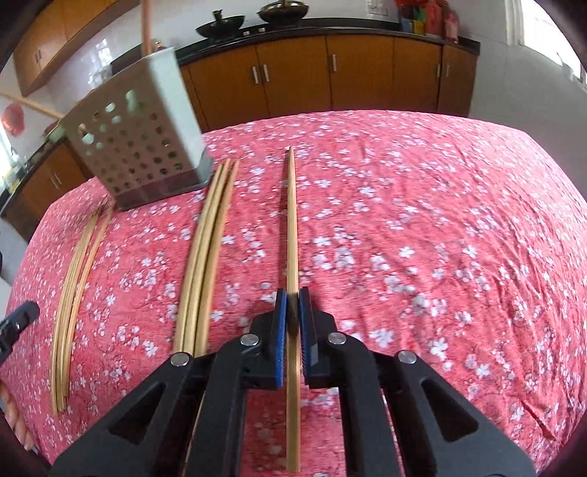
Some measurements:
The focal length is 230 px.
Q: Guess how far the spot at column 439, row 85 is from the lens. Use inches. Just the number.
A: 41.0
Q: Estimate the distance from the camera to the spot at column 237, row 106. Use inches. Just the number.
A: 44.5
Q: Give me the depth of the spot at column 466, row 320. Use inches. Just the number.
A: 4.1
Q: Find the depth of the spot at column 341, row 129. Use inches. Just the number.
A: 10.1
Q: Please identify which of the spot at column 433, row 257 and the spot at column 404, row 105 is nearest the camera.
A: spot at column 433, row 257
